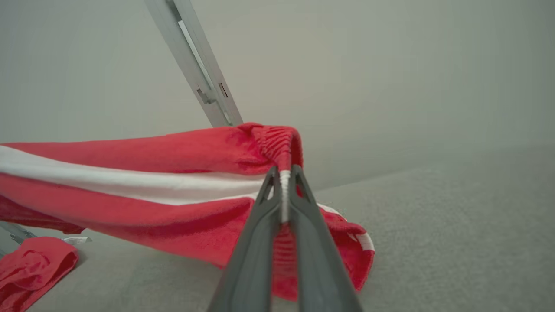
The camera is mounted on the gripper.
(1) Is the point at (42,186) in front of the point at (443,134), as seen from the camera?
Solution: Yep
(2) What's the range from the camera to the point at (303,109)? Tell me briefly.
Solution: Relative to the camera, the point at (303,109) sits at a depth of 50.5cm.
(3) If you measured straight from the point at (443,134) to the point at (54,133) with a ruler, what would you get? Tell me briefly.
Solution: A string stretched from the point at (443,134) to the point at (54,133) would measure 102.4cm.
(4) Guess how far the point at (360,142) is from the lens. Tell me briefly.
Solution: The range from the camera to the point at (360,142) is 54.8cm.
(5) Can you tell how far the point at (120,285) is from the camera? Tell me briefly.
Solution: The point at (120,285) sits 28.5cm from the camera.
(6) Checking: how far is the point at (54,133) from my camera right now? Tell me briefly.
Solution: The camera sees the point at (54,133) at a depth of 55.5cm.
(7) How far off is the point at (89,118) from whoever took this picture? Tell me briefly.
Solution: The distance between the lens and the point at (89,118) is 53.3cm.
